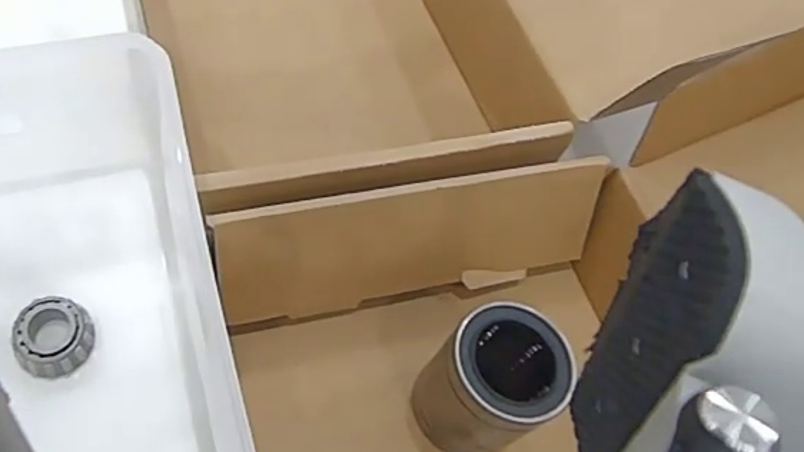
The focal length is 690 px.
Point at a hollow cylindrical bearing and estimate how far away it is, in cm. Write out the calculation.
Position in the image: (52, 335)
Edges: (12, 337), (95, 337)
Apparent size = 95 - 12 = 83 px
Physical size ≈ 3.8 cm
Distance from the camera = focal length · physical size / apparent size = 690 · 3.8 / 83 = 31.6 cm
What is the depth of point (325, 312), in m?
0.352
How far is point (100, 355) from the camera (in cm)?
33.6
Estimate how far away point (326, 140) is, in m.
0.414
